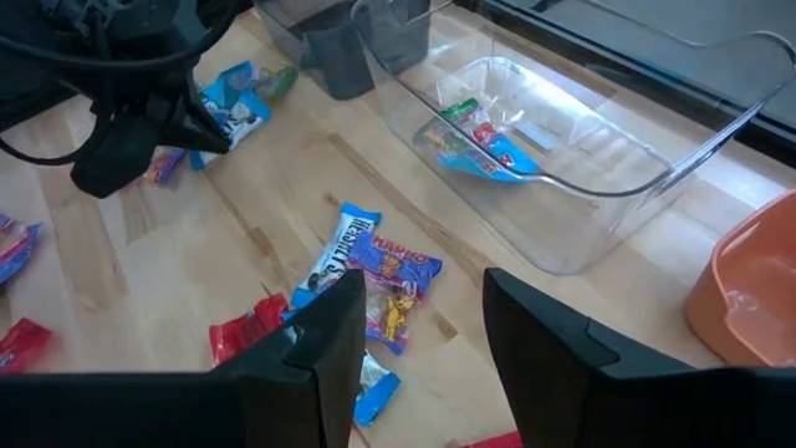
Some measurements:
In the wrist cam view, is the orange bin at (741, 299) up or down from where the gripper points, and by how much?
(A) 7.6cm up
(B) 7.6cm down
(B)
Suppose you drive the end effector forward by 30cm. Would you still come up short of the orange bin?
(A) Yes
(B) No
(B)
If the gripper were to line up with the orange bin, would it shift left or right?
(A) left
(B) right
(B)
